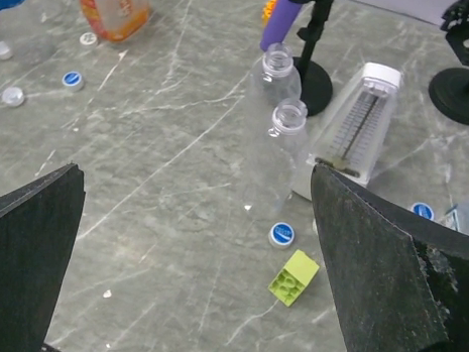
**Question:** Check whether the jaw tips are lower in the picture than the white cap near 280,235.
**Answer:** No.

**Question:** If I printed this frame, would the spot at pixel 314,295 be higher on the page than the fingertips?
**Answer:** No.

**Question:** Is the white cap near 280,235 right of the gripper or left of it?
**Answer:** Right, that's it.

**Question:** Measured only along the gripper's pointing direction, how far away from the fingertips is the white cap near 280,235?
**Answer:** 12.8 centimeters forward.

